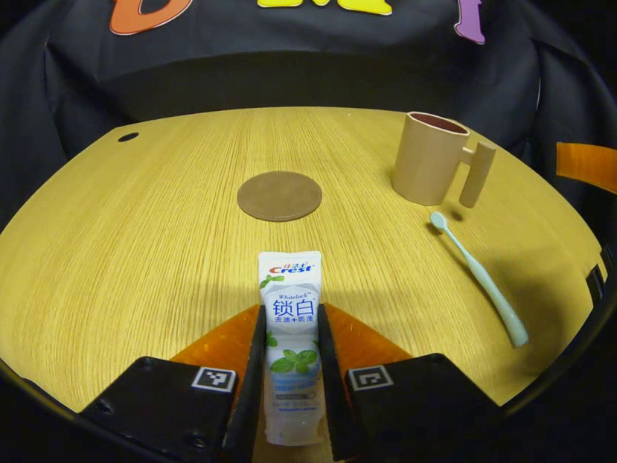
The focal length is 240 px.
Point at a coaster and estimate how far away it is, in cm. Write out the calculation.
Pixel: (279, 196)
Opposite edges: (237, 196), (322, 196)
Size in pixels = 322 - 237 = 85 px
Actual size: about 8.9 cm
Depth = focal length * actual size / size in pixels = 240 * 8.9 / 85 = 25.1 cm
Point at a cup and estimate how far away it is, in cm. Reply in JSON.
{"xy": [429, 158], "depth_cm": 20.2}
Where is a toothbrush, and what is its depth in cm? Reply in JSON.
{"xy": [478, 278], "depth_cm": 15.4}
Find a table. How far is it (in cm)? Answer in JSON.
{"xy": [117, 251], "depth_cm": 17.6}
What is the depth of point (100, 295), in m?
0.138
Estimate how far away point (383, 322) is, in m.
0.140
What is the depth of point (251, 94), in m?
0.500
